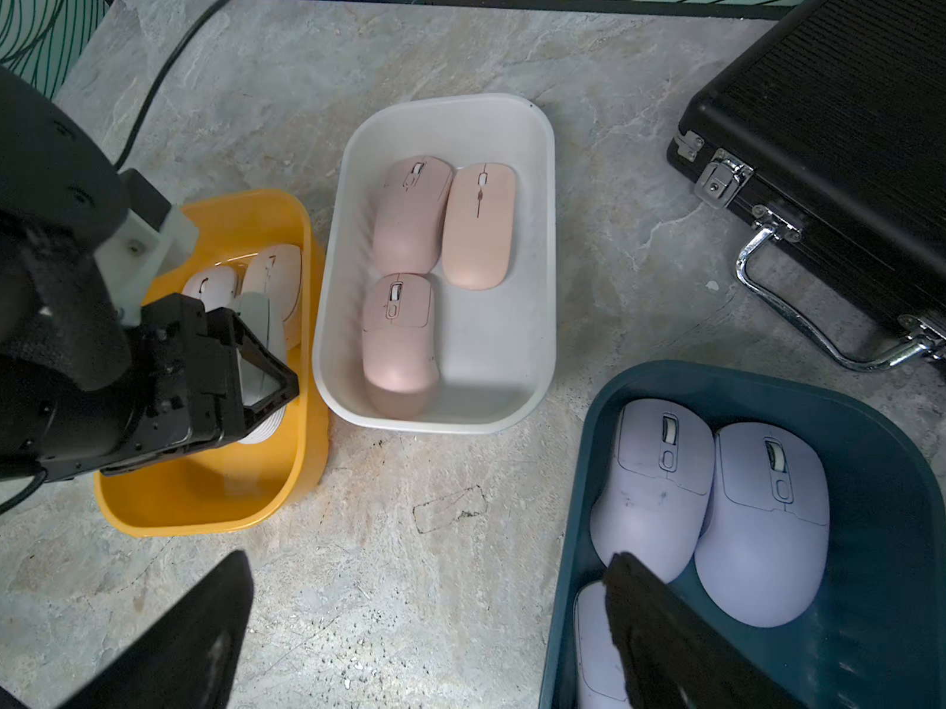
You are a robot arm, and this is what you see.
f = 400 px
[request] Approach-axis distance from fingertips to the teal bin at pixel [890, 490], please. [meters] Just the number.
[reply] 0.098
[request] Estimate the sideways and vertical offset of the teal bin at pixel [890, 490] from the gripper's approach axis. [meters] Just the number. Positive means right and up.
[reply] 0.249, -0.068
